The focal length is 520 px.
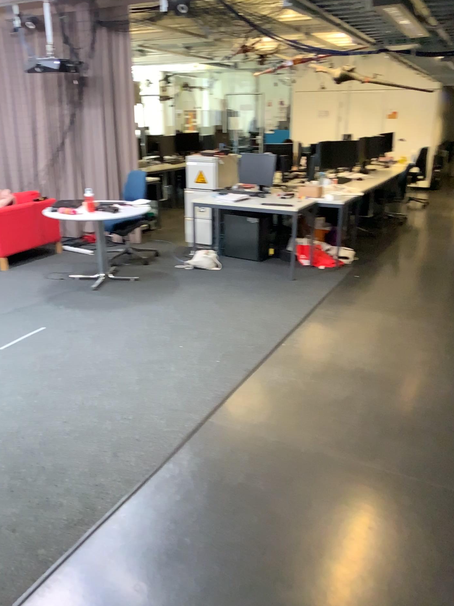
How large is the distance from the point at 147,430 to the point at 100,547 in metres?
0.78

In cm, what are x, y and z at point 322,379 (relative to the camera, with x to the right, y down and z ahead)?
(60, 48, 325)

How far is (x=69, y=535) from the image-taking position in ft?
6.70

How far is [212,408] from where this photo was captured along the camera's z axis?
9.62 ft

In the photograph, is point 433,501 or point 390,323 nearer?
point 433,501

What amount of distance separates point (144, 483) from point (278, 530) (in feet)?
2.07

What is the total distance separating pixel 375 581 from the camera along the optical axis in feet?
6.09

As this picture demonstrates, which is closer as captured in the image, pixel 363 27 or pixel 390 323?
pixel 363 27

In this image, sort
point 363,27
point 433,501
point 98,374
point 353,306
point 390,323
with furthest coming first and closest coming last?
point 353,306 → point 390,323 → point 363,27 → point 98,374 → point 433,501

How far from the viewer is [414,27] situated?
11.1 ft

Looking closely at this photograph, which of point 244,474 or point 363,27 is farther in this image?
point 363,27

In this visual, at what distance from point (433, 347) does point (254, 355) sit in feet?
4.25

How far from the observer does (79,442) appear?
2.62 meters

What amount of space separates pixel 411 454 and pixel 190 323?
6.73 ft

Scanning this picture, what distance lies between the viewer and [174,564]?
6.31 ft

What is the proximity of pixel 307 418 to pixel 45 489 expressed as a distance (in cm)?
137

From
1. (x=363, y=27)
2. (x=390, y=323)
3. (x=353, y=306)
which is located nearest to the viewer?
(x=363, y=27)

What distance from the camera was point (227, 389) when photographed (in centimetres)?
314

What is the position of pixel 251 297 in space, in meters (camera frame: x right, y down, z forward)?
(0.22, -0.06, 4.67)

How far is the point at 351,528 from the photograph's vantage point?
209cm

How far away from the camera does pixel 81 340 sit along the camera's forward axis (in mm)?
3783

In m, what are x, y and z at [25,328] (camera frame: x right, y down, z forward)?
(-1.55, 0.20, 3.99)

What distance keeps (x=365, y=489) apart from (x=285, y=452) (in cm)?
42
